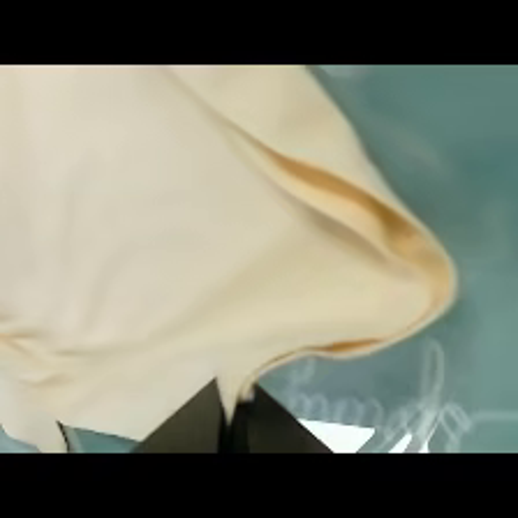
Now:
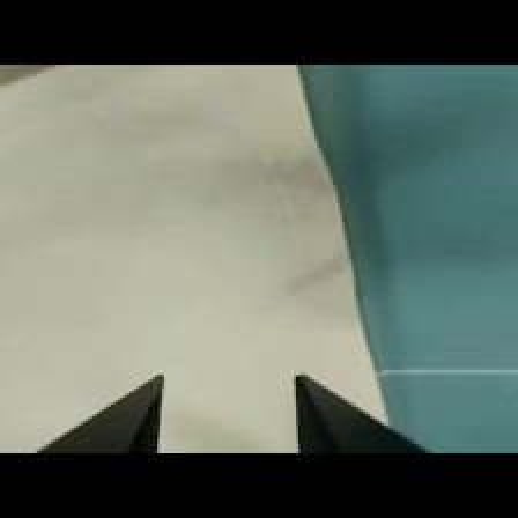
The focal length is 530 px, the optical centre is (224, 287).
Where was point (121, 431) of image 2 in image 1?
on the gripper
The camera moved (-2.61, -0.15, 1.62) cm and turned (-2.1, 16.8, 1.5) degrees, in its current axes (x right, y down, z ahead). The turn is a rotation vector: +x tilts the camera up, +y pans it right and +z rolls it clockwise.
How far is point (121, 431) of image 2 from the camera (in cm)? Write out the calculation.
In image 1: it moves with the camera, so can't triangulate
Depth by eye ≈ 14.2 cm
